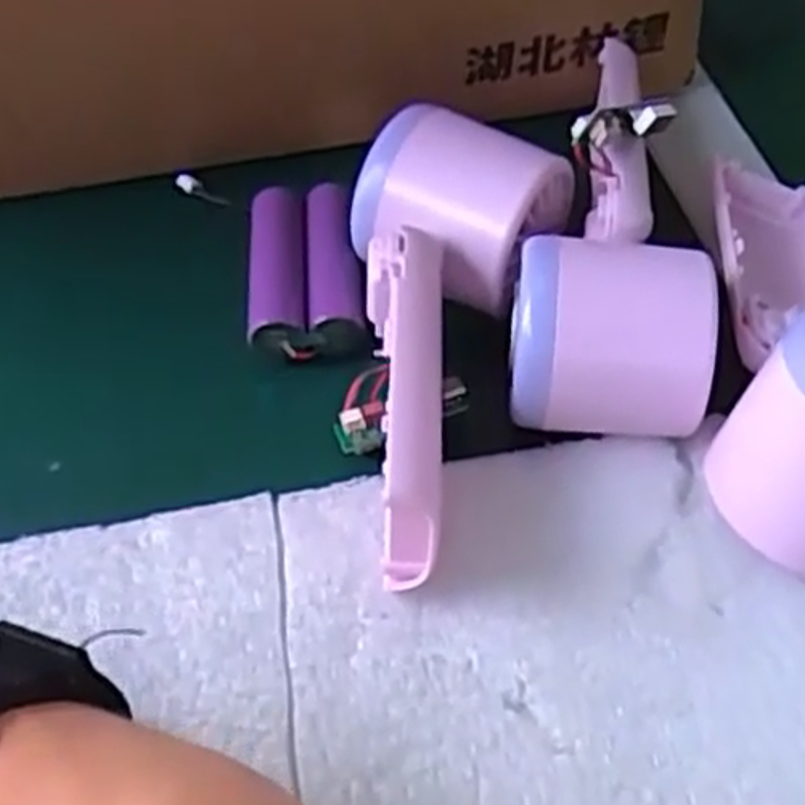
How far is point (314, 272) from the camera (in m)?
0.36
